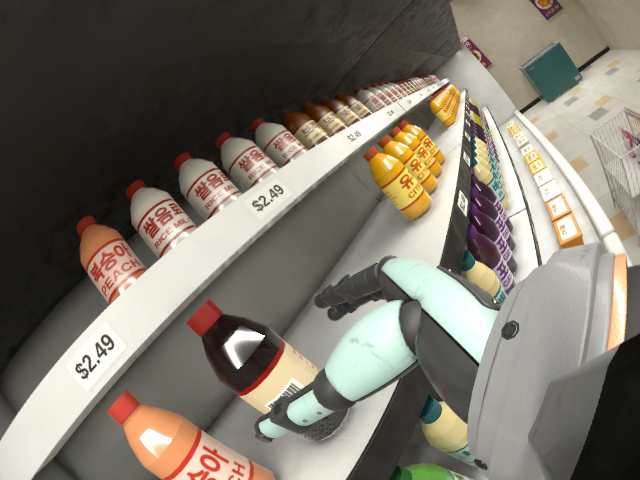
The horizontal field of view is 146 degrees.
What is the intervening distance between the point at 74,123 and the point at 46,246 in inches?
7.85

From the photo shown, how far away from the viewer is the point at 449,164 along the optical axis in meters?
0.577

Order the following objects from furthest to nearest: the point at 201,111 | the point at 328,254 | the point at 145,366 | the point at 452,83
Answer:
the point at 452,83, the point at 328,254, the point at 145,366, the point at 201,111

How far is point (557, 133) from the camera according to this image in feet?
7.480

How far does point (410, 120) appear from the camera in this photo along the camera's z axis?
1.544 metres

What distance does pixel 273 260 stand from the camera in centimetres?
60.8

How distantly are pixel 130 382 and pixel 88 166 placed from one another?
39.1 centimetres

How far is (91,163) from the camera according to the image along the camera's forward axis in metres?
0.212

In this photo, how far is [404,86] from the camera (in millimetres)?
1032

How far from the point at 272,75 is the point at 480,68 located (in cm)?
288.0

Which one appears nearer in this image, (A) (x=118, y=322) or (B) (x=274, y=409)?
(B) (x=274, y=409)

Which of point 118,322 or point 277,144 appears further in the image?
point 277,144

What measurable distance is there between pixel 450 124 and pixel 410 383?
119.6 centimetres

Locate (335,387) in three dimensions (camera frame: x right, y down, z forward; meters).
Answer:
(0.005, 0.051, 0.076)

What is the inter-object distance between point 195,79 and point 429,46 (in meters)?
1.447

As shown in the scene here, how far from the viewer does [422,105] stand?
1944 mm

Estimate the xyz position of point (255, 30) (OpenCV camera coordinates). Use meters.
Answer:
(-0.090, -0.293, 0.258)

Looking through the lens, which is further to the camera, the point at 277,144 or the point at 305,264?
the point at 305,264

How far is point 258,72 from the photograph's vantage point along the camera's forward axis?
363 mm

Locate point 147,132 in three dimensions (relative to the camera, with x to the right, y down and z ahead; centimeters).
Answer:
(-24.0, -14.9, 27.0)

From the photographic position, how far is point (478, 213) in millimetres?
493

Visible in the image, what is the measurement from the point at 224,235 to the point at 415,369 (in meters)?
0.223

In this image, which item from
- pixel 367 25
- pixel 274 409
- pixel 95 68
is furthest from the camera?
pixel 367 25
